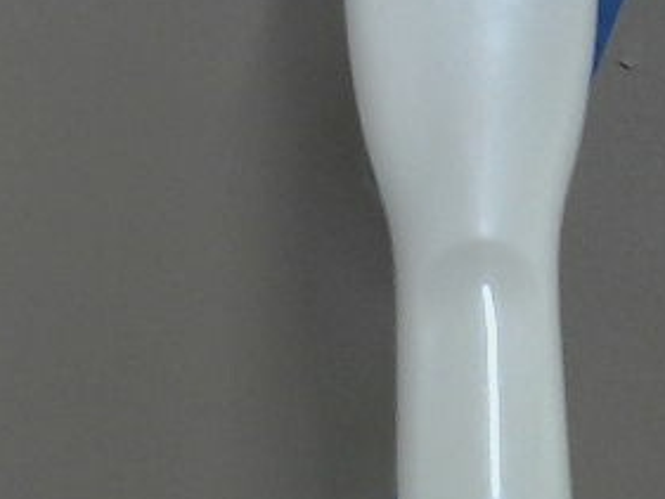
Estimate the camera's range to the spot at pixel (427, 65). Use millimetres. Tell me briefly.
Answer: The spot at pixel (427, 65) sits about 174 millimeters away.
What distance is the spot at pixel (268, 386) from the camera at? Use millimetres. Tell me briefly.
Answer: It's roughly 312 millimeters from the lens.
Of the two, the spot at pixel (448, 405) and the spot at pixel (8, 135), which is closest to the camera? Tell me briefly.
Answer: That's the spot at pixel (448, 405).
